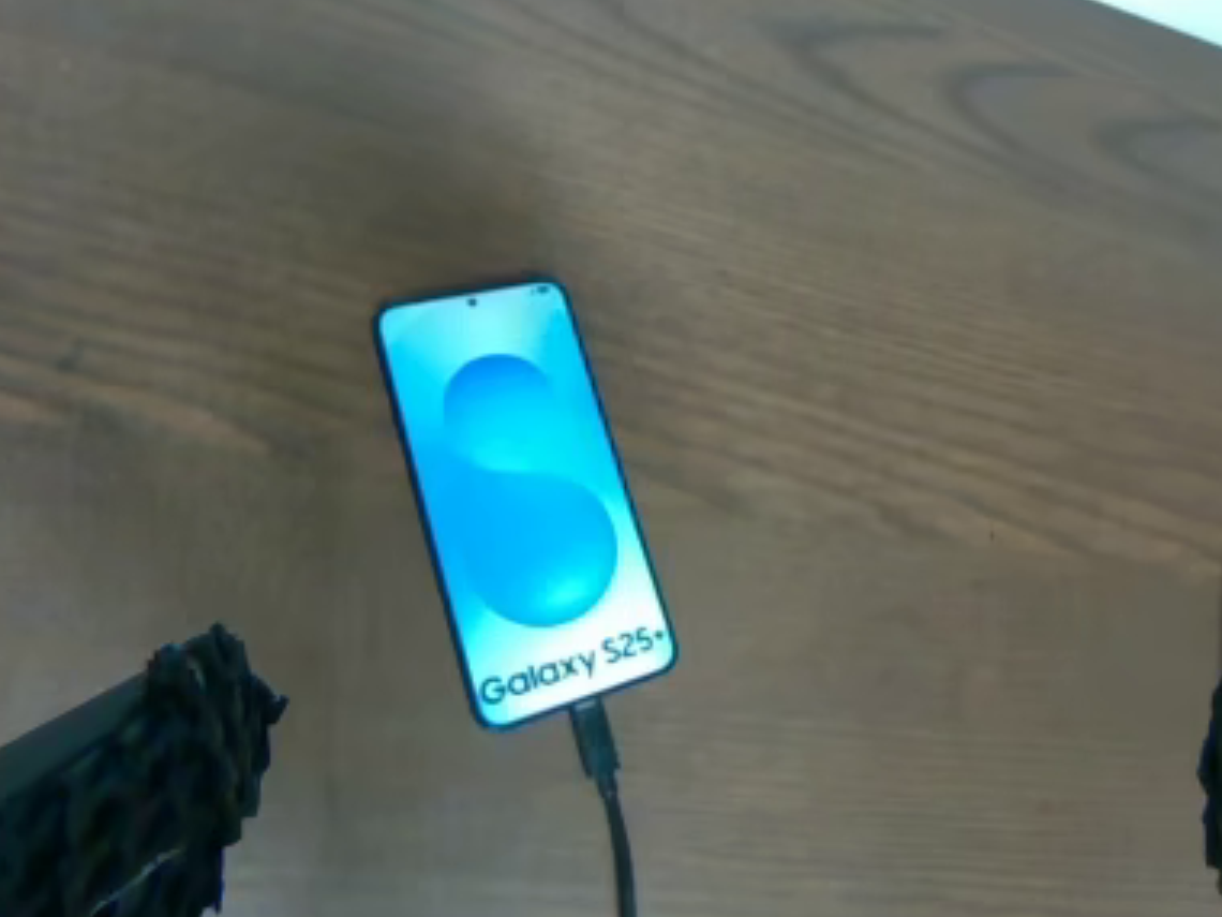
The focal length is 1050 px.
**Would you mind estimating how wide the phone is, in mm? Number only.**
72

**distance from camera to the phone, in mm? Number only.**
368

**What length does the phone have, in mm? Number only.**
154

